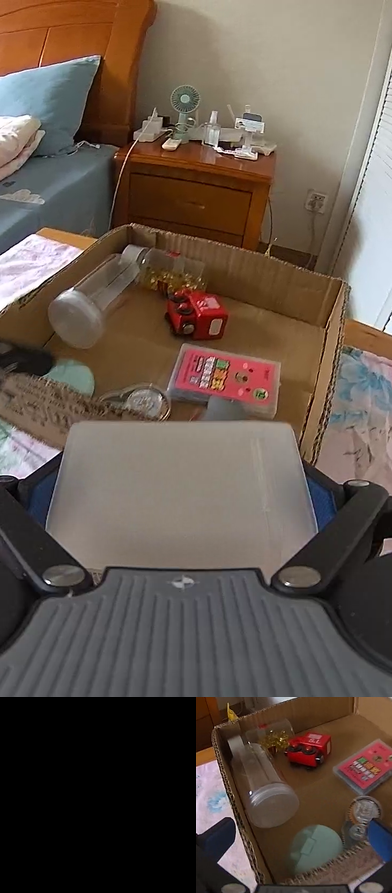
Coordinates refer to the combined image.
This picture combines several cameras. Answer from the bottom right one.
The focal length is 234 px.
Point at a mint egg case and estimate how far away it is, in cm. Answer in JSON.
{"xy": [314, 848], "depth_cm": 21.2}
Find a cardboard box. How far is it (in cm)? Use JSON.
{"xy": [367, 702], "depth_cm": 37.5}
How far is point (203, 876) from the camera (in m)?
0.064
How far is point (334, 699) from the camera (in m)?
0.382
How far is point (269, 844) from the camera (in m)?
0.239
